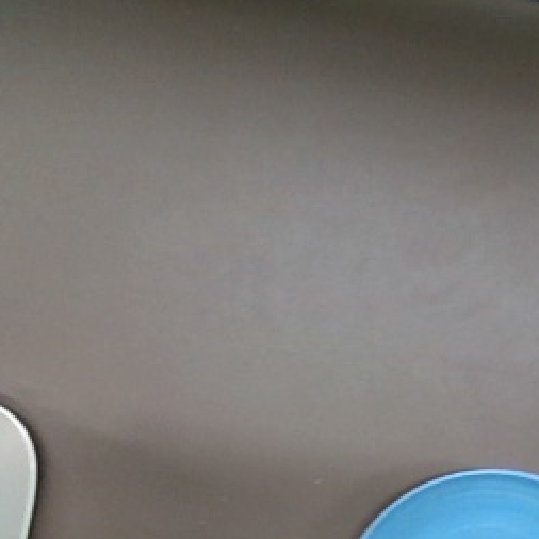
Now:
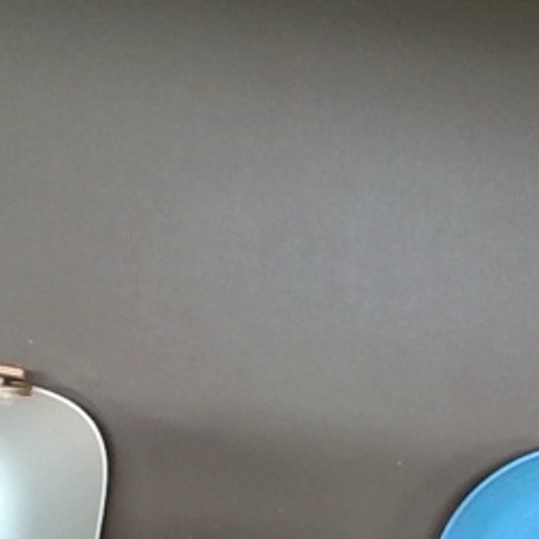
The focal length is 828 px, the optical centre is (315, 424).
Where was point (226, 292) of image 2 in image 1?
[158, 310]
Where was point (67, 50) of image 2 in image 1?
[17, 76]
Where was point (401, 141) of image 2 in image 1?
[330, 173]
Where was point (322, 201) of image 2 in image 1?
[253, 227]
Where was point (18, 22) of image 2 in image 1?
out of view
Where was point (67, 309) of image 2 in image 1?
[6, 321]
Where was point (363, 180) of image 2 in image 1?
[292, 208]
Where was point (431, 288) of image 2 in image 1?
[354, 314]
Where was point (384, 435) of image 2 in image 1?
[304, 454]
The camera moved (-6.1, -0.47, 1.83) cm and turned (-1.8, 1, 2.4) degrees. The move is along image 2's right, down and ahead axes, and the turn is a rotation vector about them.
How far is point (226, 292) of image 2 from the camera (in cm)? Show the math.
Same point in image 1: (158, 310)
Lens distortion: small
Without the rotation = (158, 310) rotated by (1.8, -1, -2.4) degrees = (137, 290)
Parallax in x = 137 - 226 = -89 px
Pixels from centre = 137 - 315 = -178 px
Depth = (focal length * move right - pixels from centre * move ahead) / parallax = (828 * (-6.1) - (-178) * 1.83) / (-89) = (-5050.8 - (-325.74)) / (-89) = -4725.06 / (-89) = 53.1 cm
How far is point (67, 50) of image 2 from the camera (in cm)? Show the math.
Same point in image 1: (17, 76)
Lens distortion: small
Without the rotation = (17, 76) rotated by (1.8, -1, -2.4) degrees = (-19, 56)
Parallax in x = -19 - 67 = -86 px
Pixels from centre = -19 - 315 = -334 px
Depth = (focal length * move right - pixels from centre * move ahead) / parallax = (828 * (-6.1) - (-334) * 1.83) / (-86) = (-5050.8 - (-611.22)) / (-86) = -4439.58 / (-86) = 51.6 cm
